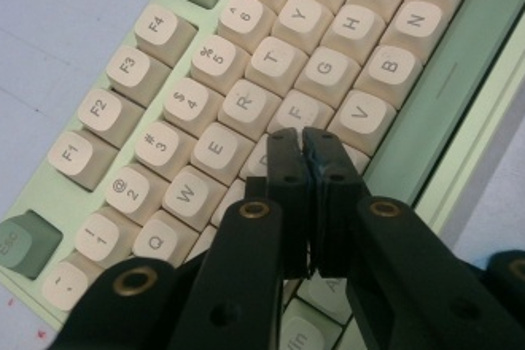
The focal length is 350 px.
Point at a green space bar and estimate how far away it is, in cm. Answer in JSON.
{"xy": [452, 85], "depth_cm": 14.0}
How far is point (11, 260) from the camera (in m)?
0.136
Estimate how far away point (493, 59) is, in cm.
14.2
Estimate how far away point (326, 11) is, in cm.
15.6
